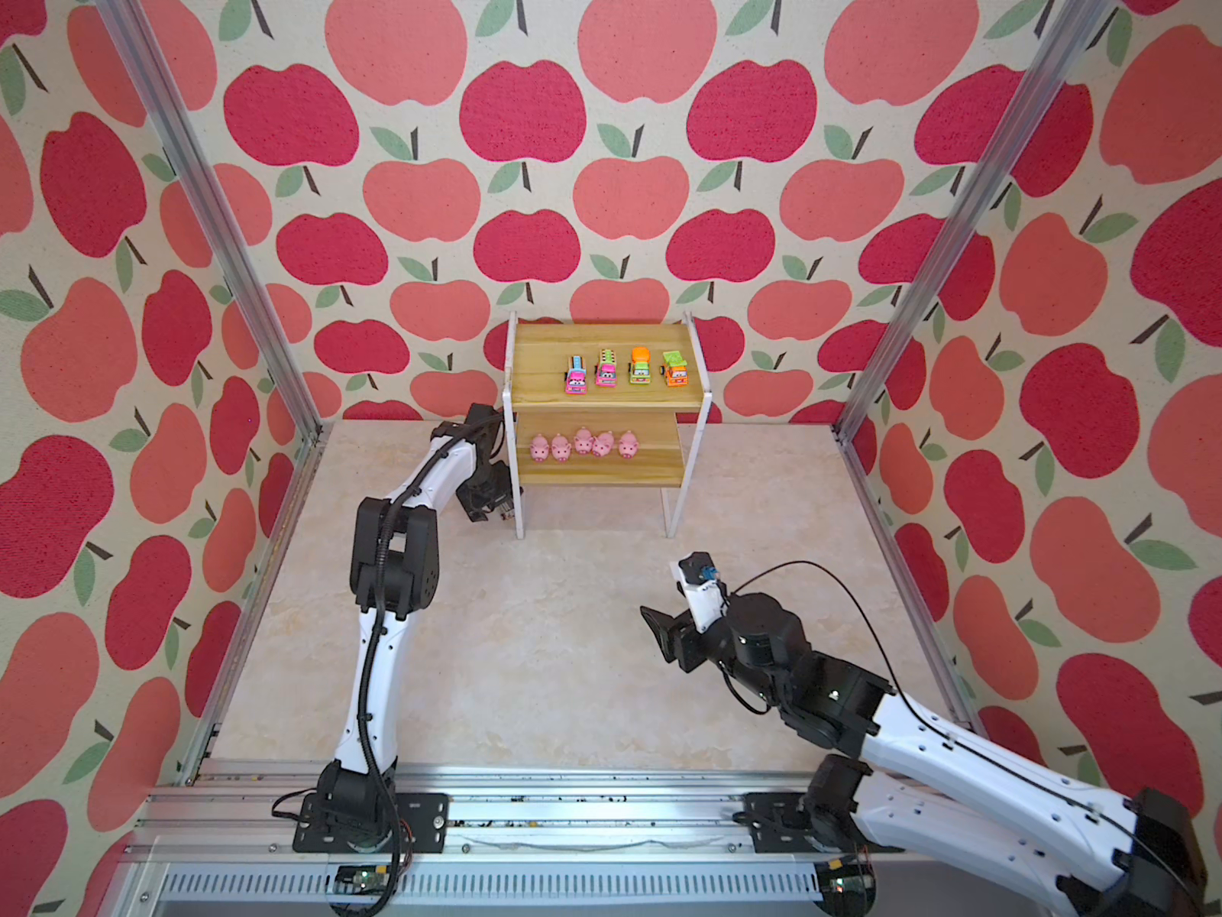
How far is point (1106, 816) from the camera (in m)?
0.433
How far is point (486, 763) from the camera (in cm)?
80.9
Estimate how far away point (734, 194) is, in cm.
91.1
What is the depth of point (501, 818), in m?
0.772
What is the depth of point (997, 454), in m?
0.845
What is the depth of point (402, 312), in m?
1.061
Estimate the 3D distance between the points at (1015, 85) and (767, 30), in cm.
35.6
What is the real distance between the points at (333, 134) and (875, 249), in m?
0.902
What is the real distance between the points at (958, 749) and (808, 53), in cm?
87.3
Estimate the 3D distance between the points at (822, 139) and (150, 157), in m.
0.977
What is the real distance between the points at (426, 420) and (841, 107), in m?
0.925
